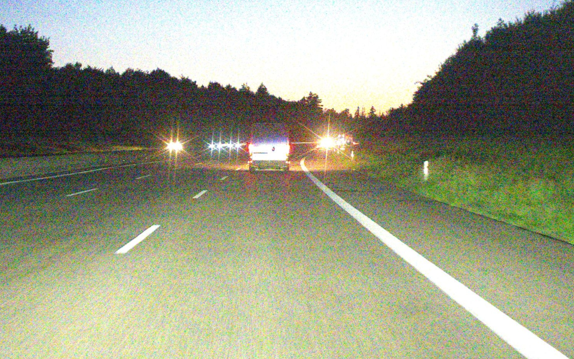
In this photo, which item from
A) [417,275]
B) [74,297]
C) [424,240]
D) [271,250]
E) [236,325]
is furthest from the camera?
[424,240]

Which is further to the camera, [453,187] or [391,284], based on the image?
[453,187]

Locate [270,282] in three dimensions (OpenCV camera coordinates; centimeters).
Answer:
(-18, 111, 1435)

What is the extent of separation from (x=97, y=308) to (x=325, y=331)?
2.28 metres

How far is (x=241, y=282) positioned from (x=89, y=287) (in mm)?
1679

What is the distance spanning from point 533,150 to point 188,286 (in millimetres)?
34473

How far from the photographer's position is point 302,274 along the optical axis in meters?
15.1

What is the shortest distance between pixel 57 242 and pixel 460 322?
9.06 metres

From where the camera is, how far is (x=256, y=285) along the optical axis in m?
13.9

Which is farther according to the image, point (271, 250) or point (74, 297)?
point (271, 250)

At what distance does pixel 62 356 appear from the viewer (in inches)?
360

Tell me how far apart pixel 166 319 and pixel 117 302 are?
1.21m

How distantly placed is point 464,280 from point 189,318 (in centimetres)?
450

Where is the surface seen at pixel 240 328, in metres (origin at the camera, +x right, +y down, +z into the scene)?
(-0.37, 1.20, 10.70)

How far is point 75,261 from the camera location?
1618 centimetres

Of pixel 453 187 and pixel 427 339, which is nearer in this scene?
pixel 427 339

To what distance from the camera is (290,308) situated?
12146 mm

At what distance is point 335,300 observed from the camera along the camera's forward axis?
501 inches

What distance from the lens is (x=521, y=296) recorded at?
13.3m

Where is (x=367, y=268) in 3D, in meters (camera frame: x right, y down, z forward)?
(0.99, 1.07, 16.08)

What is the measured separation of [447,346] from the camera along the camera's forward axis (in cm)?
999

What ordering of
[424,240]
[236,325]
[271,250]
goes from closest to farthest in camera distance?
[236,325] → [271,250] → [424,240]

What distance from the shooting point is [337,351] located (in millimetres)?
9634
